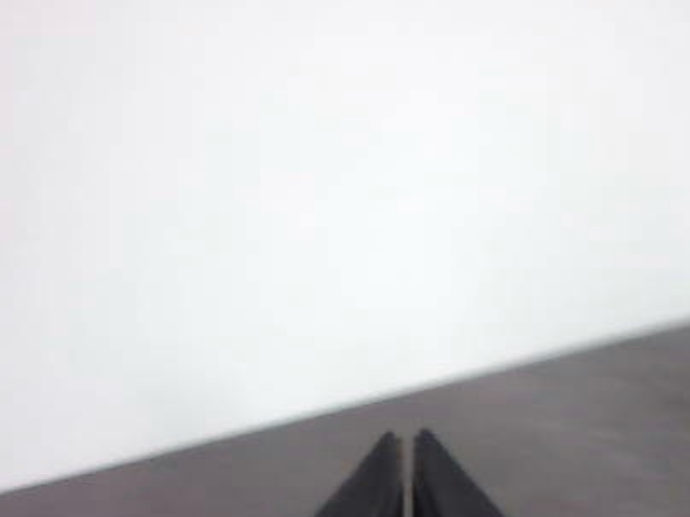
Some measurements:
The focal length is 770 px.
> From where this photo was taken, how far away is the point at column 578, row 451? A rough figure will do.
Approximately 27 inches
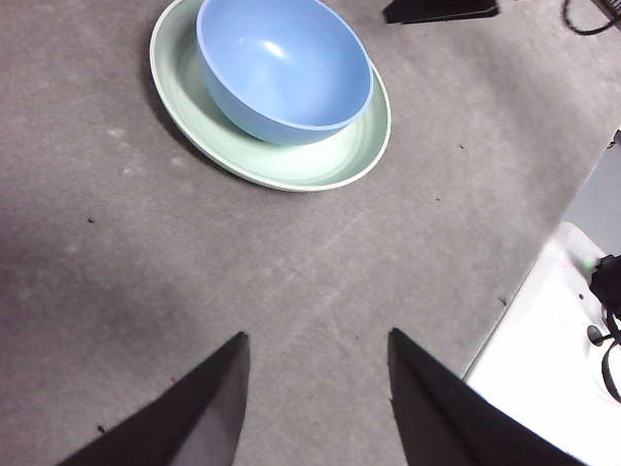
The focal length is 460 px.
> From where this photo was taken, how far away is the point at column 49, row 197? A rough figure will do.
Approximately 11 inches
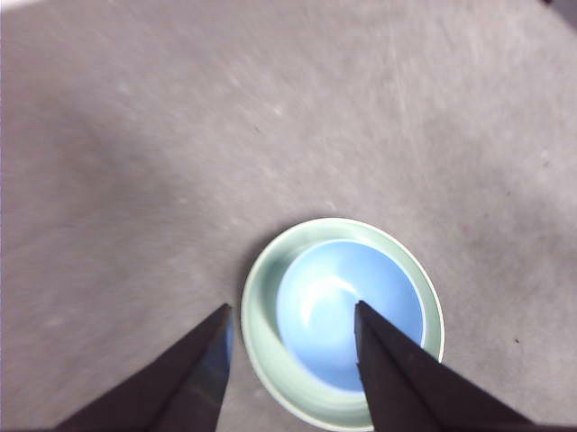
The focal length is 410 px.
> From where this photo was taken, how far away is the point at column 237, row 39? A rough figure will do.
Approximately 21 inches
